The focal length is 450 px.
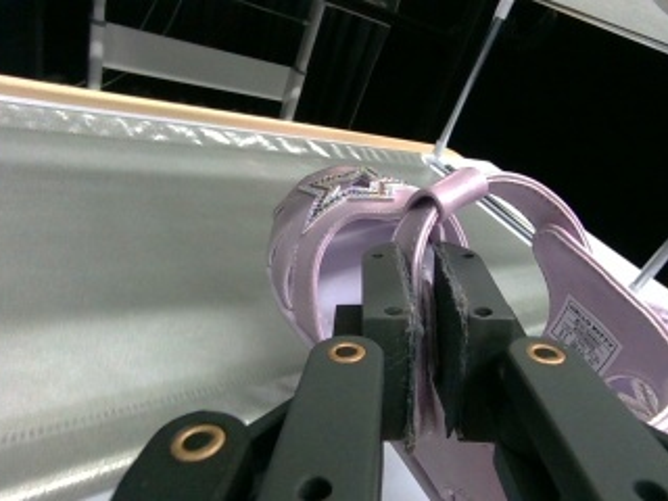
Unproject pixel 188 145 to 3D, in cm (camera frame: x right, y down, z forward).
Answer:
(-10.6, -7.8, 34.5)

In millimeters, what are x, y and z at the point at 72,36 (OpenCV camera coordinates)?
(-814, -670, 1495)

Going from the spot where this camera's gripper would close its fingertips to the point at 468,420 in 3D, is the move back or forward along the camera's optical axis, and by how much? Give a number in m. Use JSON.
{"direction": "back", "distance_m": 0.034}

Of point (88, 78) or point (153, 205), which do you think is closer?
point (153, 205)

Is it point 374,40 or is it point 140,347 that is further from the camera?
point 374,40

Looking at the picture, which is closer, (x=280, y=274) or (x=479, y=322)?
(x=479, y=322)

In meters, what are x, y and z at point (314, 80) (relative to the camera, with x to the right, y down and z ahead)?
(-0.083, -0.747, 2.006)

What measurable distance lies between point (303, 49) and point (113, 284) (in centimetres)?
184.5

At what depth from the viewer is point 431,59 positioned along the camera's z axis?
5.264ft

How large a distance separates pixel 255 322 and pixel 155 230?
8.0 centimetres

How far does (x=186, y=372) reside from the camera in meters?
0.19

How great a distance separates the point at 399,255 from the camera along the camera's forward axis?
110 millimetres

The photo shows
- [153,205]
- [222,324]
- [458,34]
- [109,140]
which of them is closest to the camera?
[222,324]

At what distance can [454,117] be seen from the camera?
0.50 meters

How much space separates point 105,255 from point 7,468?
0.348ft

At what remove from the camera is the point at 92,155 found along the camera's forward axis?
0.29 meters

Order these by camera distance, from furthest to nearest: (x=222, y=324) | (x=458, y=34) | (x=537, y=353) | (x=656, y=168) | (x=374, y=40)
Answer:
(x=374, y=40) > (x=458, y=34) > (x=656, y=168) > (x=222, y=324) > (x=537, y=353)

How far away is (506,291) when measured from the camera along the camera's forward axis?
0.32m

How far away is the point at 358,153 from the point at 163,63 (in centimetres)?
146.6

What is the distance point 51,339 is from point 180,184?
0.14 m

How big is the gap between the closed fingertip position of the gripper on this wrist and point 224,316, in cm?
12.8

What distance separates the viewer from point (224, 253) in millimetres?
255

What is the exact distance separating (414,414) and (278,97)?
195.0 cm

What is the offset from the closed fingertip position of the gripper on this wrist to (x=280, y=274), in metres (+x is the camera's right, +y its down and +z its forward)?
(-0.040, 0.001, 0.062)

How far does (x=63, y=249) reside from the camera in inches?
8.68

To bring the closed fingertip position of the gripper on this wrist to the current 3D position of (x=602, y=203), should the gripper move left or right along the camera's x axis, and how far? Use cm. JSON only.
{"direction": "right", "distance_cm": 71.8}

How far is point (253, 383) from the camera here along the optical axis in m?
0.19
